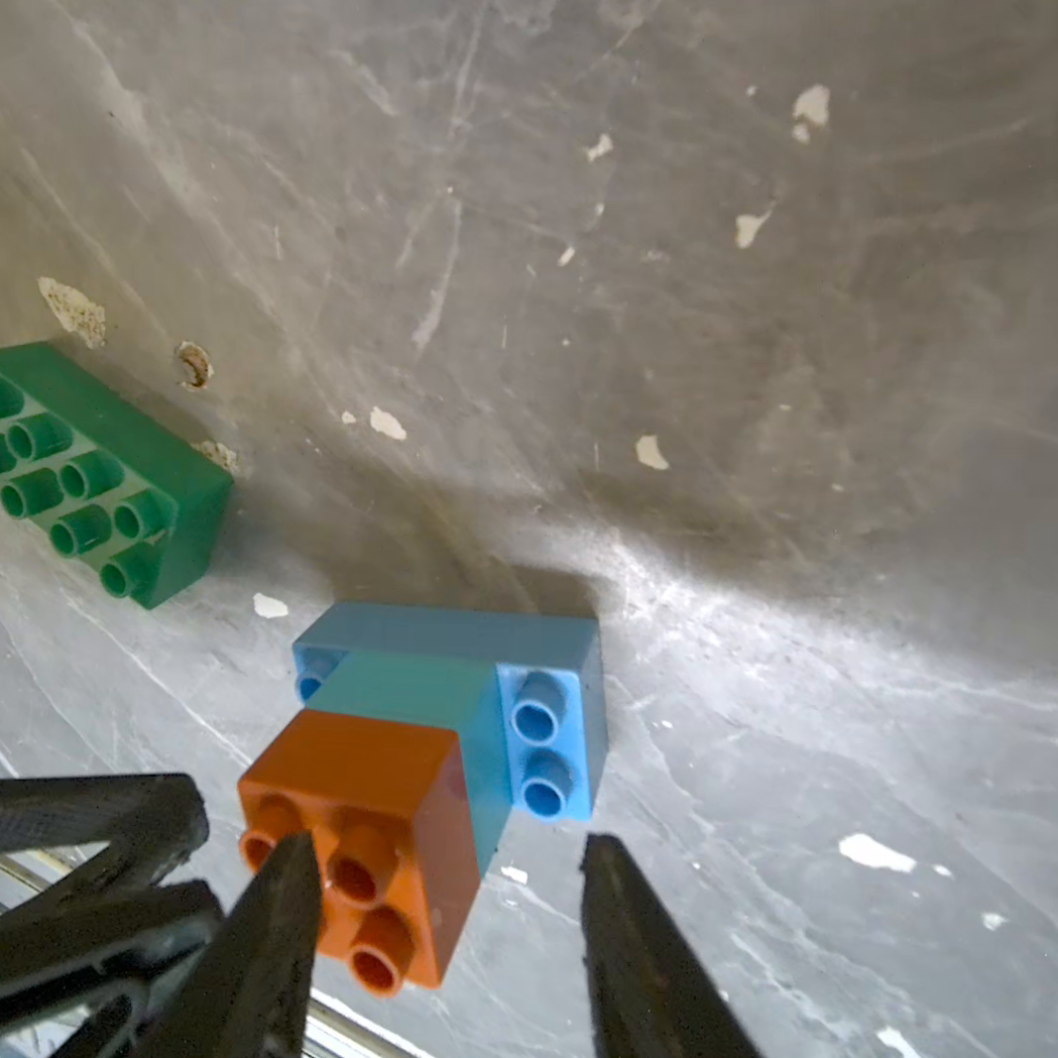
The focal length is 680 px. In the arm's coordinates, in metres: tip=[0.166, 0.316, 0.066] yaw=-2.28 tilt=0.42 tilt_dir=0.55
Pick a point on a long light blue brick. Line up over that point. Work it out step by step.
Long light blue brick: pixel (546, 705)
Where the gripper would land: (480, 790)
Offset right in the image ≈ 0.005 m
Offset up in the image ≈ 0.003 m
Image right, in the arm's axes = (cos(yaw), sin(yaw)) = (cos(-2.28), sin(-2.28)) = (-0.651, -0.759)
Image up, in the arm's axes = (-sin(yaw), cos(yaw)) = (0.759, -0.651)
Move = offset right × image right + offset up × image up = 0.005 × (-0.651, -0.759) + 0.003 × (0.759, -0.651) = (-0.001, -0.006) m
Goal = tip + move = (0.166, 0.316) + (-0.001, -0.006) = (0.165, 0.310) m
Length of the move = √((-0.001)² + (-0.006)²) = 0.006 m
Lined up before moving (within 0.02 m)? 0.006 < 0.02, so yes
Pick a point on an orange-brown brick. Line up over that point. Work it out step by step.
Orange-brown brick: pixel (369, 819)
Where the gripper would land: (480, 790)
Offset right in the image ≈ -0.013 m
Offset up in the image ≈ 0.002 m
Image right, in the arm's axes = (cos(yaw), sin(yaw)) = (cos(-2.28), sin(-2.28)) = (-0.651, -0.759)
Image up, in the arm's axes = (-sin(yaw), cos(yaw)) = (0.759, -0.651)
Move = offset right × image right + offset up × image up = -0.013 × (-0.651, -0.759) + 0.002 × (0.759, -0.651) = (0.010, 0.009) m
Goal = tip + move = (0.166, 0.316) + (0.010, 0.009) = (0.176, 0.325) m
Length of the move = √(0.010² + 0.009²) = 0.013 m
Lined up before moving (within 0.02 m)? 0.013 < 0.02, so yes
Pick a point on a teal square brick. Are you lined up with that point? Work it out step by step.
Teal square brick: pixel (422, 688)
Where the gripper would land: (480, 790)
Offset right in the image ≈ -0.017 m
Offset up in the image ≈ 0.004 m
Image right, in the arm's axes = (cos(yaw), sin(yaw)) = (cos(-2.28), sin(-2.28)) = (-0.651, -0.759)
Image up, in the arm's axes = (-sin(yaw), cos(yaw)) = (0.759, -0.651)
Move = offset right × image right + offset up × image up = -0.017 × (-0.651, -0.759) + 0.004 × (0.759, -0.651) = (0.014, 0.010) m
Goal = tip + move = (0.166, 0.316) + (0.014, 0.010) = (0.180, 0.326) m
Length of the move = √(0.014² + 0.010²) = 0.017 m
Lined up (within 0.02 m)? 0.017 < 0.02, so yes
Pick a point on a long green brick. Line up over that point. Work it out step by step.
Long green brick: pixel (96, 475)
Where the gripper would land: (480, 790)
Offset right in the image ≈ -0.103 m
Offset up in the image ≈ 0.028 m
Image right, in the arm's axes = (cos(yaw), sin(yaw)) = (cos(-2.28), sin(-2.28)) = (-0.651, -0.759)
Image up, in the arm's axes = (-sin(yaw), cos(yaw)) = (0.759, -0.651)
Move = offset right × image right + offset up × image up = -0.103 × (-0.651, -0.759) + 0.028 × (0.759, -0.651) = (0.088, 0.060) m
Goal = tip + move = (0.166, 0.316) + (0.088, 0.060) = (0.254, 0.376) m
Length of the move = √(0.088² + 0.060²) = 0.107 m
Lined up before moving (within 0.02 m)? 0.107 ≥ 0.02, so no
